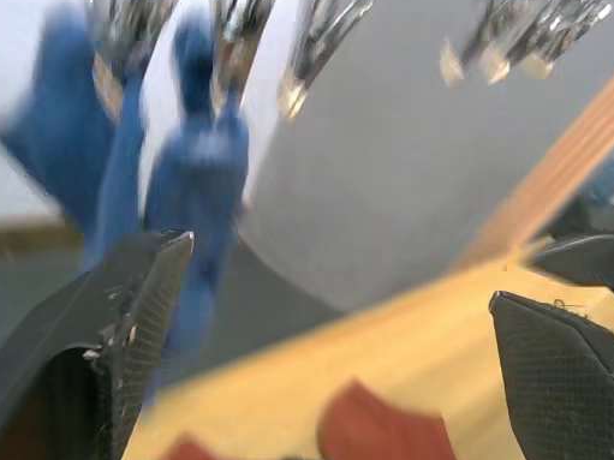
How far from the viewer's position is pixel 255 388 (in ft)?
1.017

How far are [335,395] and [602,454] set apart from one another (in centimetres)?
26.4

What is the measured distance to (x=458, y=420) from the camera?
31.4cm

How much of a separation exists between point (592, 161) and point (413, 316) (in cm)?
69.1

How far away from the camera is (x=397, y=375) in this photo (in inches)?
13.25

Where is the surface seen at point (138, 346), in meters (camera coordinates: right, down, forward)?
(-0.025, 0.017, 0.070)

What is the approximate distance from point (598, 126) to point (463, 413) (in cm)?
74.4

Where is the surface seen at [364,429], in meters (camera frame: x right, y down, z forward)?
(0.037, 0.128, 0.297)

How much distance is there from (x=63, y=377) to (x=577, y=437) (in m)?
0.077

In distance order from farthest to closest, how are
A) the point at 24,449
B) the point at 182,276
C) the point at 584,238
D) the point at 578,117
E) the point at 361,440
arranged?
the point at 578,117 → the point at 361,440 → the point at 584,238 → the point at 182,276 → the point at 24,449

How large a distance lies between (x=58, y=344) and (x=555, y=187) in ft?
3.430

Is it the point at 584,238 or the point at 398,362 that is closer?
the point at 584,238

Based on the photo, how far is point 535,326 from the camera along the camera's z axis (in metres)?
0.089

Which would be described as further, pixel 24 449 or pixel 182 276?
pixel 182 276

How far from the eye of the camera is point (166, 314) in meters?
0.085

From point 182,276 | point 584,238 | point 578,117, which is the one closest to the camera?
point 182,276

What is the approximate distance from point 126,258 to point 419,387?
297 millimetres

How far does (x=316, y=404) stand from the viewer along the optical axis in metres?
0.310

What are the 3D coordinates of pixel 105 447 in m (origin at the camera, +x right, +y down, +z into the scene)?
(-0.029, 0.031, 0.066)

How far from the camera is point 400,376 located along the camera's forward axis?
1.102 ft

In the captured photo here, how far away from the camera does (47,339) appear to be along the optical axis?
6.1 cm

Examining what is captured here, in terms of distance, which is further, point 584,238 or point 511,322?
point 584,238

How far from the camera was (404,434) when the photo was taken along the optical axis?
0.300 metres
